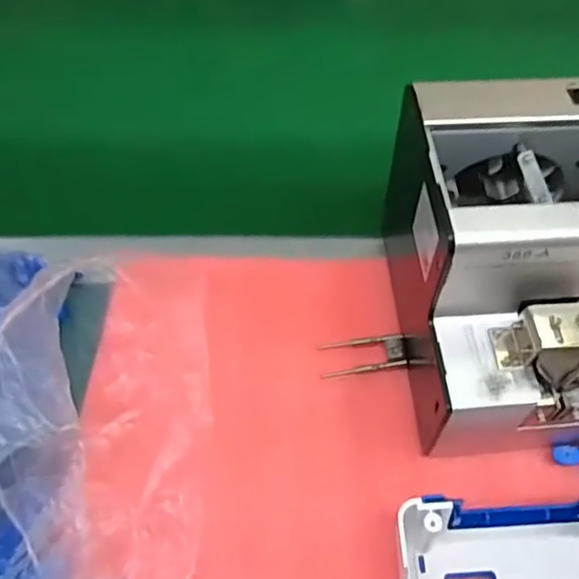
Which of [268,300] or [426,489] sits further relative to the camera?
[268,300]

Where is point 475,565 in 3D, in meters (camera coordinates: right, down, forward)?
(0.102, 0.150, 0.311)

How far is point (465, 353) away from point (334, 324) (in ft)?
0.381

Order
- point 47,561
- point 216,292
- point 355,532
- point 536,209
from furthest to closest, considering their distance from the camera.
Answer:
point 216,292
point 355,532
point 47,561
point 536,209

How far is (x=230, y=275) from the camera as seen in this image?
1.297 ft

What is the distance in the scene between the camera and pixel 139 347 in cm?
39.2

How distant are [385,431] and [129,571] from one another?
0.164 m

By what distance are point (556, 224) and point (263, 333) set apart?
0.652ft

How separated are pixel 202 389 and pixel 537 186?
235mm

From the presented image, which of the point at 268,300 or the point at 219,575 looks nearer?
the point at 219,575

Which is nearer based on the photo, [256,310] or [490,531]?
[490,531]

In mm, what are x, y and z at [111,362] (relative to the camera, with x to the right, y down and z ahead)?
(-115, 48, 392)

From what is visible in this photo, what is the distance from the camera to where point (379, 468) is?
1.159 ft

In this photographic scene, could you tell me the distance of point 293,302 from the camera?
0.401 metres

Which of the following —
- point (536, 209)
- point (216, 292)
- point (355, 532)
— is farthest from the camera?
point (216, 292)

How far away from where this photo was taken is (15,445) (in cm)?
30.2

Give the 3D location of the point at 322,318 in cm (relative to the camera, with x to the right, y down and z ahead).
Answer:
(2.5, 2.0, 40.0)

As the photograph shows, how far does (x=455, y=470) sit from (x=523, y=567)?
0.207ft

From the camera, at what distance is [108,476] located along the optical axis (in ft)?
1.155

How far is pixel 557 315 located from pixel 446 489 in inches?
4.92

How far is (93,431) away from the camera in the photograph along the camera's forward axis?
0.368 meters

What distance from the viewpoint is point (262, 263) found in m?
0.404

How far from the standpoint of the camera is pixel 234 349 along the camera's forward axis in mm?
385
